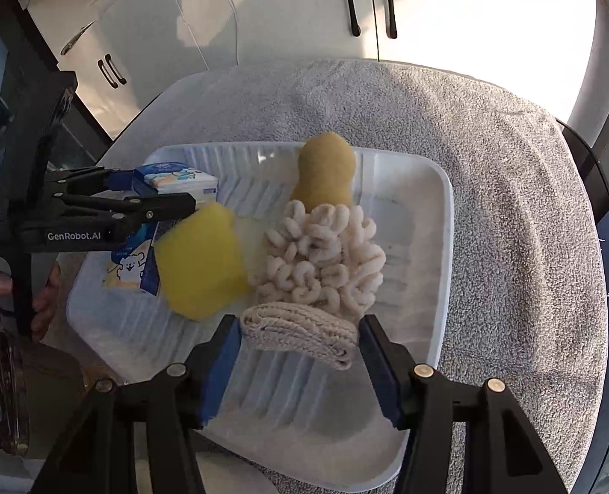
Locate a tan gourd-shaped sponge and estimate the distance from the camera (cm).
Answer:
[324,171], 13.7 cm

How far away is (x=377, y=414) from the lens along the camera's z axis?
0.12 m

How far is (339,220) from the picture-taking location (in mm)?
132

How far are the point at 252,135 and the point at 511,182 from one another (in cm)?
25.0

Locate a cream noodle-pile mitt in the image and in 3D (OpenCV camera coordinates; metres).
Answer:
(323, 255), at (0.009, 0.004, 0.131)

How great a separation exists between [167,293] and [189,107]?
31.3cm

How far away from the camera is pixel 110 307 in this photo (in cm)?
18.3

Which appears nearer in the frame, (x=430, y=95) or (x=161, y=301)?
(x=161, y=301)

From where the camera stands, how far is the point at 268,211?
19.5cm

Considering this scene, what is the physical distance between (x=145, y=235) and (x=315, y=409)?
0.17 meters

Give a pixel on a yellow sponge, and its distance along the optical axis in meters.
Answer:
(198, 261), 0.153 meters

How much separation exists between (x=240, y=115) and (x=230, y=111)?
2.2cm

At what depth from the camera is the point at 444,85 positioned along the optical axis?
24.8cm

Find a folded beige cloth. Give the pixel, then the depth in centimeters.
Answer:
(302, 332), 10.8 centimeters

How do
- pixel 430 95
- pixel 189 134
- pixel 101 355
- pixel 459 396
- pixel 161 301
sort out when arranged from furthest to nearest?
pixel 189 134
pixel 430 95
pixel 161 301
pixel 101 355
pixel 459 396

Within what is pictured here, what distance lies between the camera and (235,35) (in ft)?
1.26

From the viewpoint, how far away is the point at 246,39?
15.35 inches

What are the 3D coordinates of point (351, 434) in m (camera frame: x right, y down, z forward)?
(0.026, 0.101, 0.113)

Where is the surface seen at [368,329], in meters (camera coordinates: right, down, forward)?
(0.026, 0.033, 0.100)

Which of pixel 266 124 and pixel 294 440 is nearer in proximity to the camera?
pixel 294 440

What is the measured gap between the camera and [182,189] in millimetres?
170
